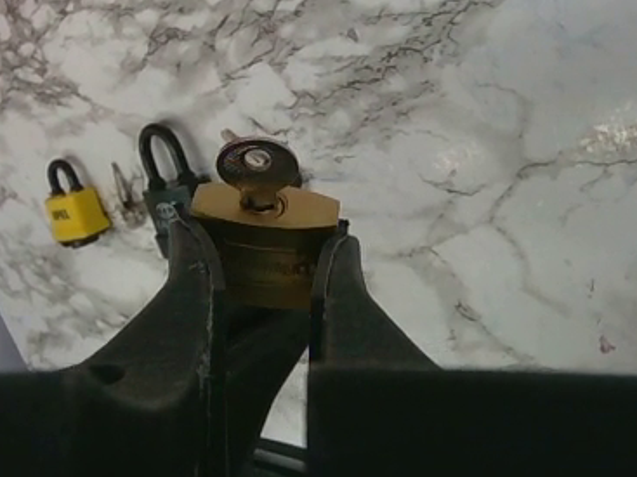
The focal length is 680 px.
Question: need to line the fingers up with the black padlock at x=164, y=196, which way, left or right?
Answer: left

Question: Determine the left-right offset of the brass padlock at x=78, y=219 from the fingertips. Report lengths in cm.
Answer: 17.0 centimetres to the left

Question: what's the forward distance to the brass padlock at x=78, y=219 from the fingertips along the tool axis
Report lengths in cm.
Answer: 21.3 centimetres

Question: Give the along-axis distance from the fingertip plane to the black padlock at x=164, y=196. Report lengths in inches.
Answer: 6.9 inches

